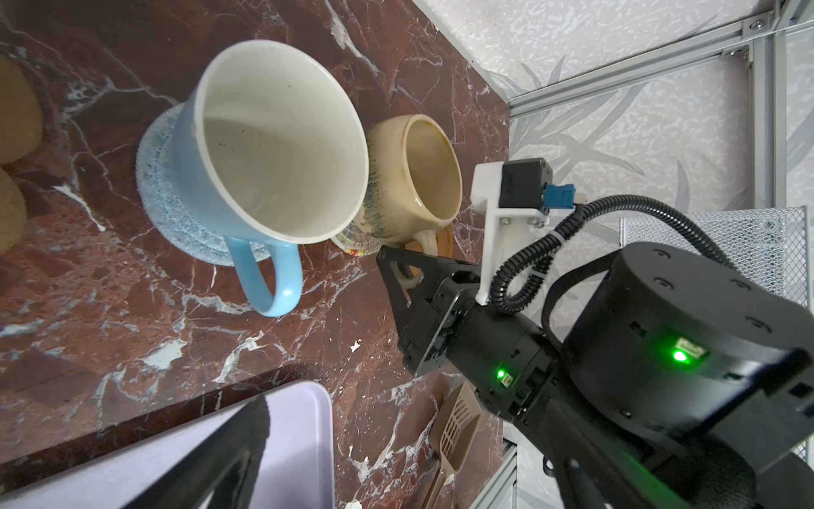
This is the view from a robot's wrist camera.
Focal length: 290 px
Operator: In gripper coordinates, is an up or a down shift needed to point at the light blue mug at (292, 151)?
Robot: Up
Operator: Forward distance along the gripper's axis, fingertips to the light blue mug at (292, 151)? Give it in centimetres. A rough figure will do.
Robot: Approximately 14cm
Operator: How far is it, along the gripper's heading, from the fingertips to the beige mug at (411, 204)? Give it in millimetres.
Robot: Approximately 143mm
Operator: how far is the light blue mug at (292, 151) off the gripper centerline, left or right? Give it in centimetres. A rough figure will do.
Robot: Left 7cm
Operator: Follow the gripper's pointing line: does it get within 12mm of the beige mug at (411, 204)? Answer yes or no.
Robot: No
